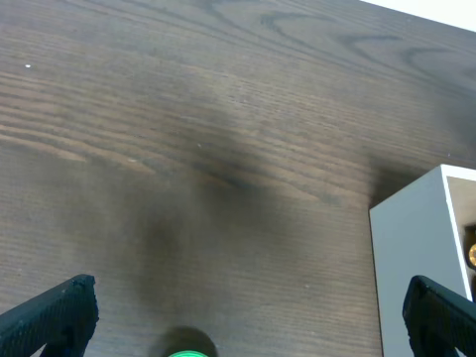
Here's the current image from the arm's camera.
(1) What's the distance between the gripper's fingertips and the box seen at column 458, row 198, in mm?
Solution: 255 mm.
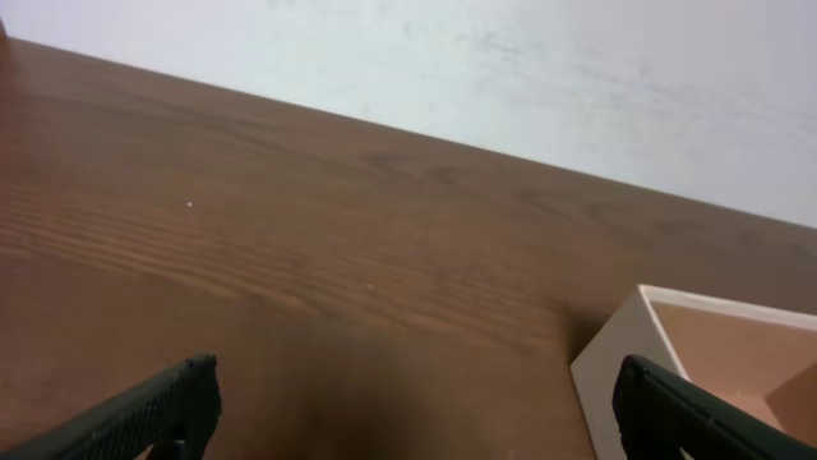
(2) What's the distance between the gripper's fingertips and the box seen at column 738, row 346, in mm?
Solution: 339 mm.
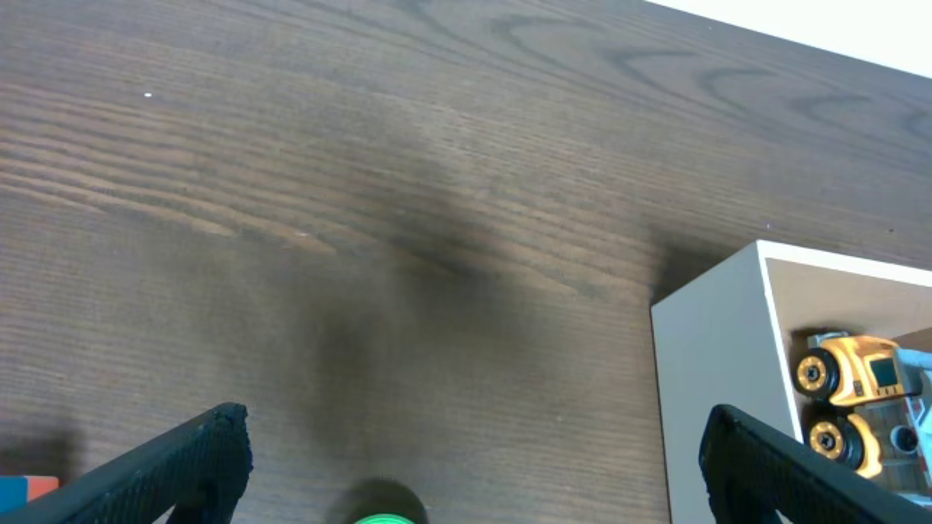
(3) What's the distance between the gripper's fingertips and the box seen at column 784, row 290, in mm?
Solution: 254 mm.
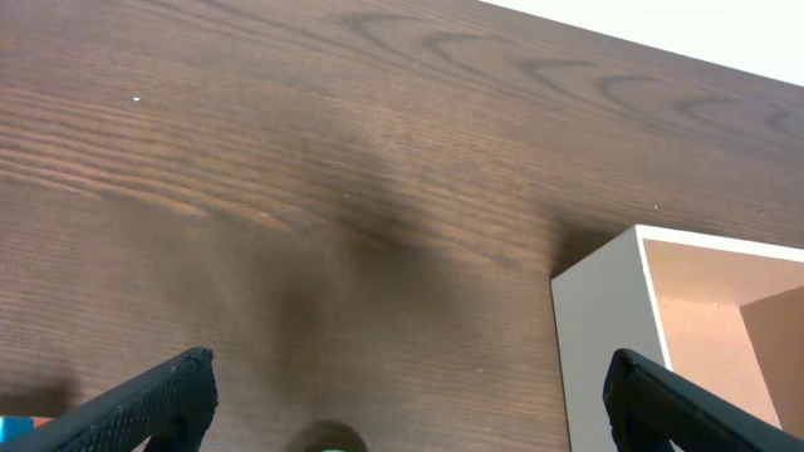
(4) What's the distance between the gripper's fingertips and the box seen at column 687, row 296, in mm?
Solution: 345 mm.
